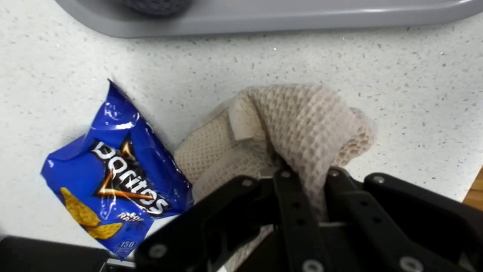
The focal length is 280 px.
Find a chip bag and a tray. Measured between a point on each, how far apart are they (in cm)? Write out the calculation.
Chip bag: pixel (120, 166), depth ≈ 23.8 cm
Tray: pixel (264, 22), depth ≈ 17.4 cm
Offset in the image plane ≈ 15.5 cm
Depth offset = 23.8 - 17.4 = 6.4 cm
Total distance = sqrt(offset in the image plane^2 + depth offset^2) = sqrt(15.5^2 + 6.4^2) = 16.8 cm
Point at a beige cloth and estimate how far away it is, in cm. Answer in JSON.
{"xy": [302, 121], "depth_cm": 13.9}
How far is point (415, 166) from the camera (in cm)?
23.4
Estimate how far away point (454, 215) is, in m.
0.094
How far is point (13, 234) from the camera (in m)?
0.396
